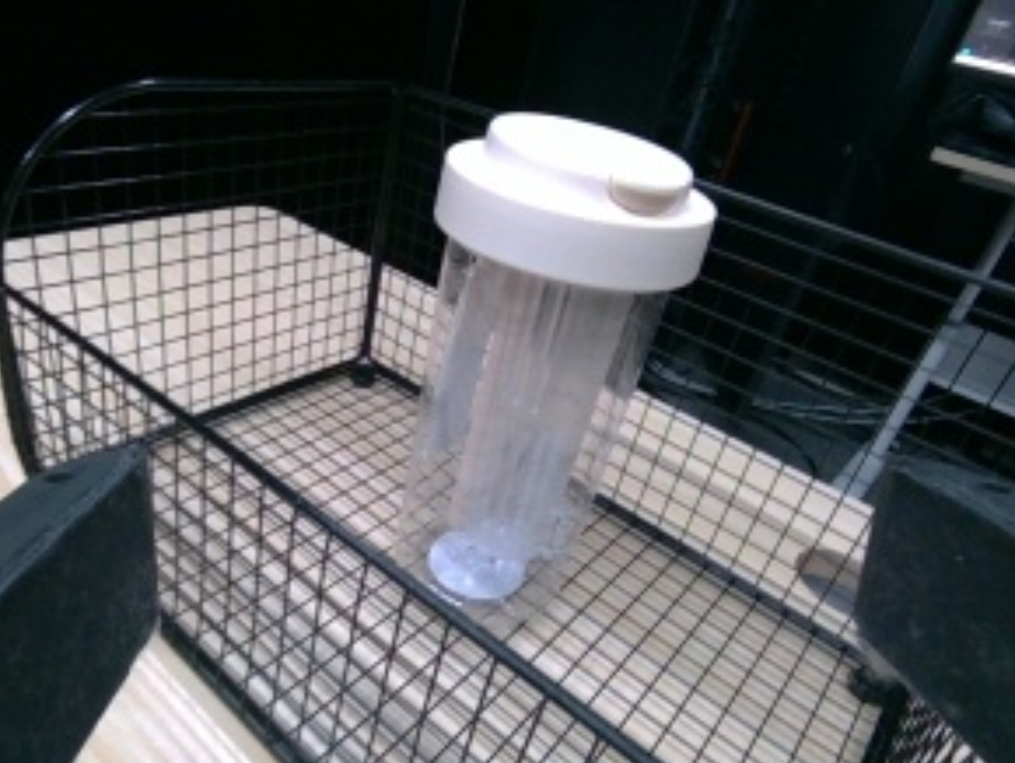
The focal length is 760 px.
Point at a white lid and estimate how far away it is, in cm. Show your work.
Location: (568, 201)
Edge pixels: (442, 169), (707, 235)
Size in pixels = √((707 - 442)² + (235 - 169)²) = 273 px
Real size ≈ 7.8 cm
Depth = focal length × real size / size in pixels = 760 × 7.8 / 273 = 21.7 cm
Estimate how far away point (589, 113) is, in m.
1.530
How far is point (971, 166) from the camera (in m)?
1.208
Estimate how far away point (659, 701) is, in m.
0.286
